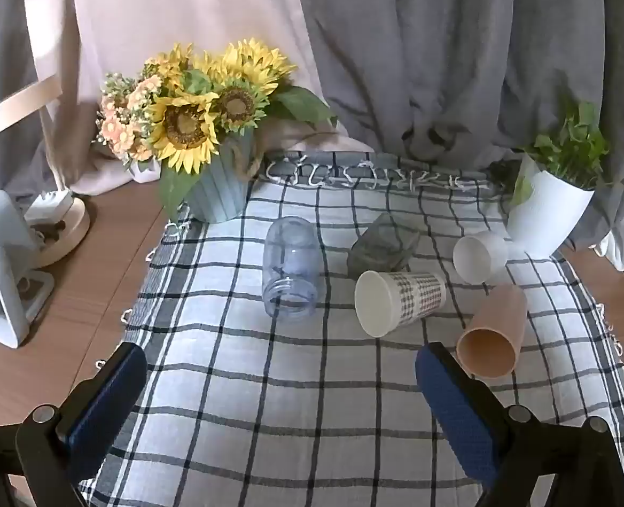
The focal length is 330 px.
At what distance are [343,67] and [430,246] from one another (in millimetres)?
342

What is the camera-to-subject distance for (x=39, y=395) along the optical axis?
0.269m

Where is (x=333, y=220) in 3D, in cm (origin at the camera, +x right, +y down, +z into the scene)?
(3.5, -5.1, 51.9)

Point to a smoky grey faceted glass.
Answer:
(384, 244)

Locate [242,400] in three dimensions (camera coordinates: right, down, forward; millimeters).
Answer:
(-68, 150, 305)

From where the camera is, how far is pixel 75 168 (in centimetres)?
55.7

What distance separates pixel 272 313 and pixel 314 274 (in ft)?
0.277

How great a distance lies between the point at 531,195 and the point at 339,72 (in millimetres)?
389

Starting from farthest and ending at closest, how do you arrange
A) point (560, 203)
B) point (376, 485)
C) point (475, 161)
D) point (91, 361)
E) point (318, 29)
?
point (475, 161), point (318, 29), point (560, 203), point (91, 361), point (376, 485)

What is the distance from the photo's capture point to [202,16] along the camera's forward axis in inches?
15.81

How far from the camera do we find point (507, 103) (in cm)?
50.0

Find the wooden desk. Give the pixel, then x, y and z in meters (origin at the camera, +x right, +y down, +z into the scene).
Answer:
(82, 317), at (-0.312, 0.089, 0.364)

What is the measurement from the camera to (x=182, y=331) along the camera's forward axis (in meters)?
0.357

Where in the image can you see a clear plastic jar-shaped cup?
[290, 268]

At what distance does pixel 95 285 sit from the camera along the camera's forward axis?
1.331 feet

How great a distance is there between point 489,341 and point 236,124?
383 mm

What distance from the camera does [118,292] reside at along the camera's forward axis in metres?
0.400

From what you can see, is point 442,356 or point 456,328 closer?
point 442,356

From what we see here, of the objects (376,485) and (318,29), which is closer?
(376,485)

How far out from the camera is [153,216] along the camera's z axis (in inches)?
20.67
